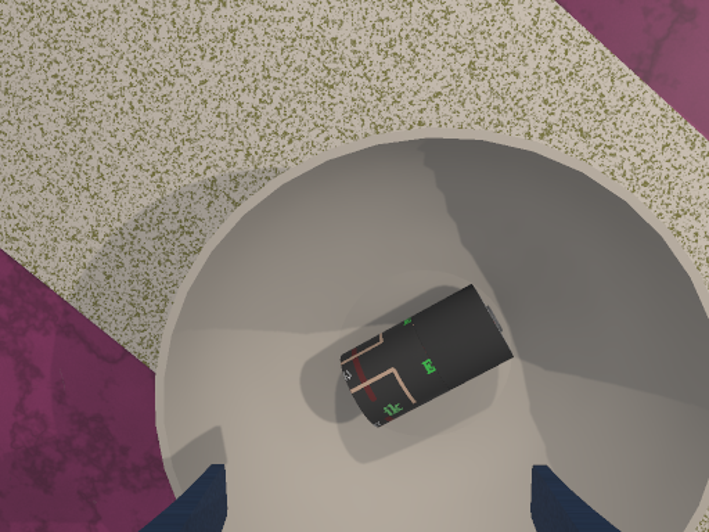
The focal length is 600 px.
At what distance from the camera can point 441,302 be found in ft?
0.773

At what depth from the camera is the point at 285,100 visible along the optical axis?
0.811 feet

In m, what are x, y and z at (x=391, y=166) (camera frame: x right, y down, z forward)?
(0.013, -0.034, 0.207)

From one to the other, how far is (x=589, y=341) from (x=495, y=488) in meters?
0.075

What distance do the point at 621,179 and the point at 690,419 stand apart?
0.097 meters

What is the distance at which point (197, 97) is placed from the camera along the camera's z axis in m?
0.249

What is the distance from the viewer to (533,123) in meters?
0.243

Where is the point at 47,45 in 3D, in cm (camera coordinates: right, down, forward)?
(-12.8, -9.2, 24.9)

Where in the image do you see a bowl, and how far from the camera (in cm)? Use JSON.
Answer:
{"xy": [387, 259], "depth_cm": 25.0}

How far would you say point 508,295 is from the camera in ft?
0.821

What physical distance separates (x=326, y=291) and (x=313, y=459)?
0.072 meters

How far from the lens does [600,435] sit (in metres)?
0.236

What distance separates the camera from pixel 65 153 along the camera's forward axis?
10.11 inches

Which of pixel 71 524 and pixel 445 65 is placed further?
pixel 71 524

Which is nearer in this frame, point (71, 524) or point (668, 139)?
point (668, 139)

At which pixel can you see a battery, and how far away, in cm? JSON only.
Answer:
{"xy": [424, 356], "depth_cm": 22.5}

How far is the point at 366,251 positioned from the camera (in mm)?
248

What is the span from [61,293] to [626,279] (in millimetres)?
235

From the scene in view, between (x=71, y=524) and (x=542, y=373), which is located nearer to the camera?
(x=542, y=373)
